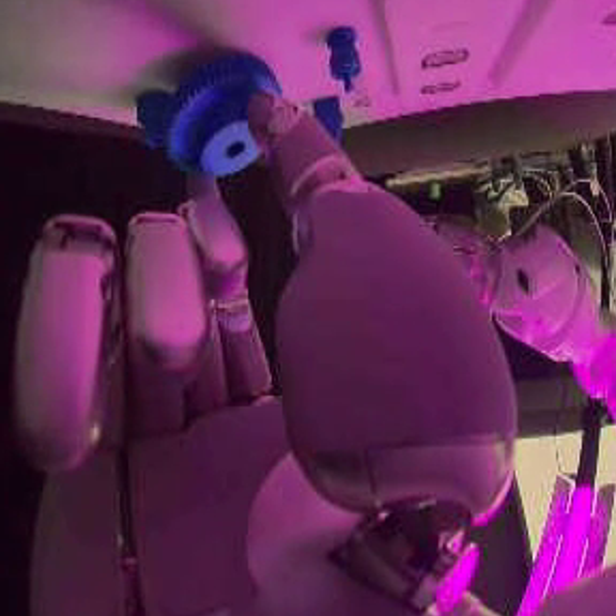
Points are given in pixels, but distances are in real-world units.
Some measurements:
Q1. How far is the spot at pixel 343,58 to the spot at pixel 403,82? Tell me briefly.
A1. Best guess: 5.5 centimeters.

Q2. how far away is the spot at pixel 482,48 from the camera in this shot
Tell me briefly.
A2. Around 9.9 centimeters.

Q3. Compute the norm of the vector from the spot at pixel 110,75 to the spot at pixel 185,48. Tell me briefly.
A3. They're about 3.9 centimeters apart.

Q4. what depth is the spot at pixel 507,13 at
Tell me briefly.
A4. It's about 7.3 centimeters away.

